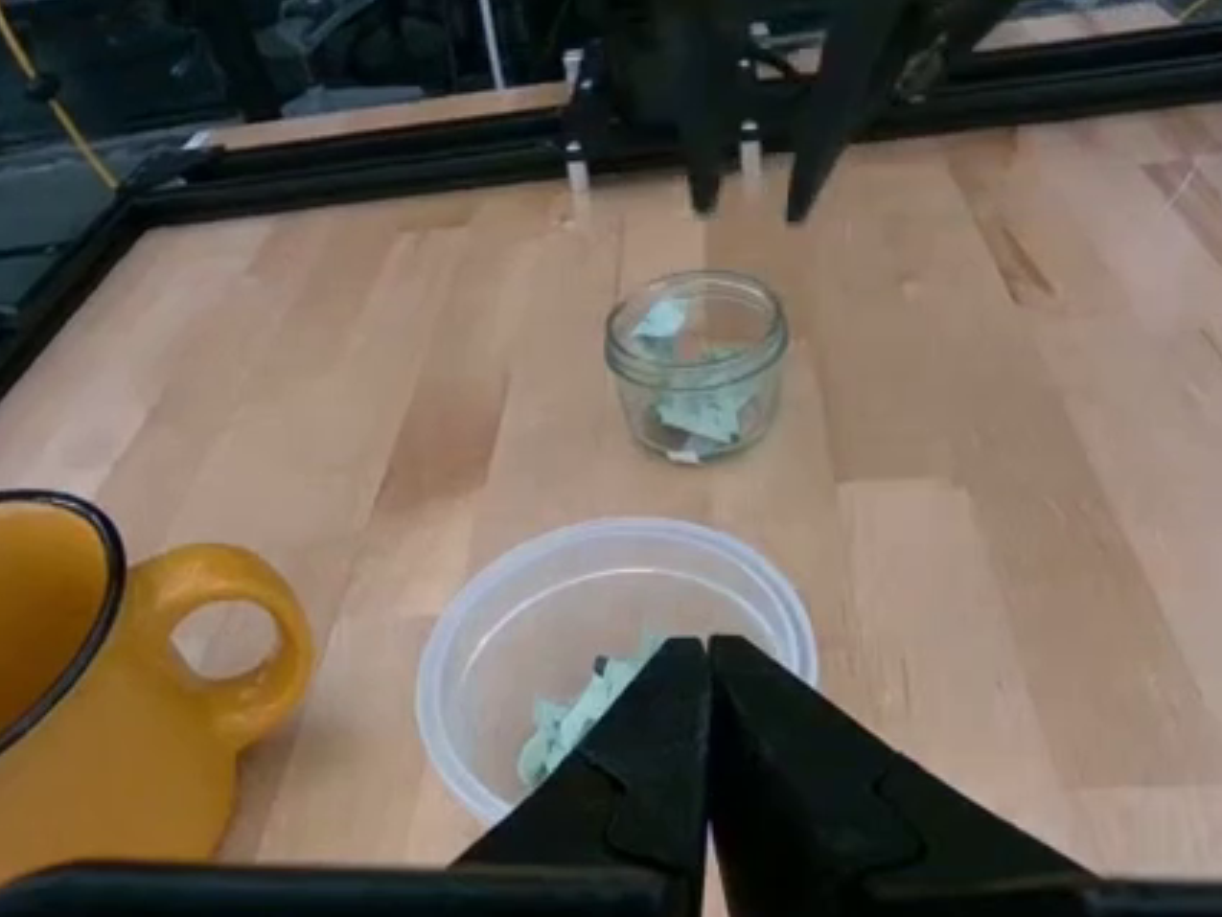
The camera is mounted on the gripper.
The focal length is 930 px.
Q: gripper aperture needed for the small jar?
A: It's about 6.7 cm across.
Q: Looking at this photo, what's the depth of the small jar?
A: 38.1 cm.
